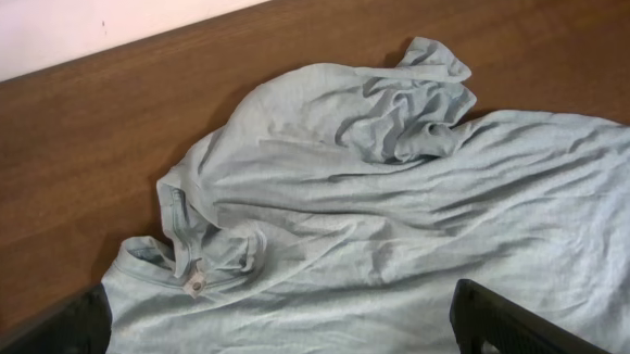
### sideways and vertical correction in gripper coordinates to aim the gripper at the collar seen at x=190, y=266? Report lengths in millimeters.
left: 79, down: 131

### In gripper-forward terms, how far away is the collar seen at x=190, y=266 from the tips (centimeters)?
16.6

